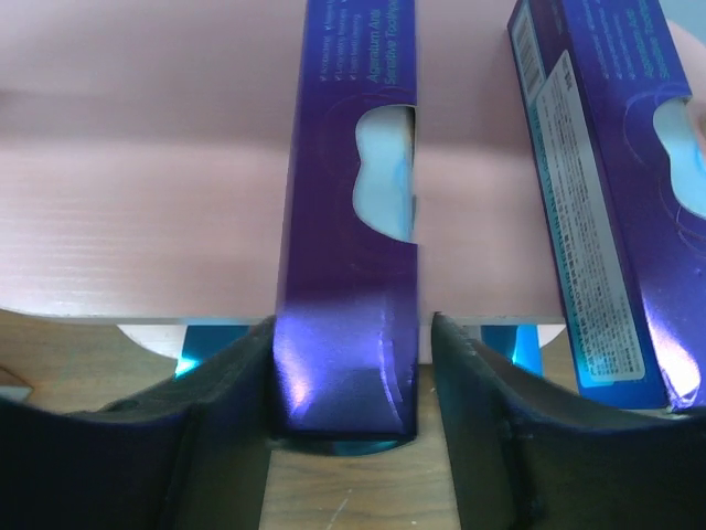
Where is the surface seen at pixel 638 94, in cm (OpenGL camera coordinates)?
(9.7, 6.2, -15.0)

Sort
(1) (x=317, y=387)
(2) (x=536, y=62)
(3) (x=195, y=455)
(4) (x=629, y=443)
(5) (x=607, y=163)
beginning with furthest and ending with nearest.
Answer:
(2) (x=536, y=62) → (5) (x=607, y=163) → (1) (x=317, y=387) → (3) (x=195, y=455) → (4) (x=629, y=443)

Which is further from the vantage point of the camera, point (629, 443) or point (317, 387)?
point (317, 387)

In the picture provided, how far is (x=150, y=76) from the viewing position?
0.645ft

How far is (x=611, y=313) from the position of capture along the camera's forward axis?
141 mm

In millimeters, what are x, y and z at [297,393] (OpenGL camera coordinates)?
(-17, -32, -115)

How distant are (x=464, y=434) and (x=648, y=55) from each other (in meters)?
0.151

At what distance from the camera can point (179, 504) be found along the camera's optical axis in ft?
0.218

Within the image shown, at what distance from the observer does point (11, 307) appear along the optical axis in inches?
6.37

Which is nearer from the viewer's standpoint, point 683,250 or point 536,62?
point 683,250

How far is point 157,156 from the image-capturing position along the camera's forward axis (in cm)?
18.4

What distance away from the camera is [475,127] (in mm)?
199

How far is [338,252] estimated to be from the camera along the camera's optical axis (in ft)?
0.416

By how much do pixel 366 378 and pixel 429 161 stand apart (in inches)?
4.41

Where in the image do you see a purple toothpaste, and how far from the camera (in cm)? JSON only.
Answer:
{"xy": [348, 221], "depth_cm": 13.0}

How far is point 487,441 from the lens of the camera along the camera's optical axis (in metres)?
0.085

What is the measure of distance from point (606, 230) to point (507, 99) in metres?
0.093

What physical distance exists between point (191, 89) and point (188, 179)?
0.046m
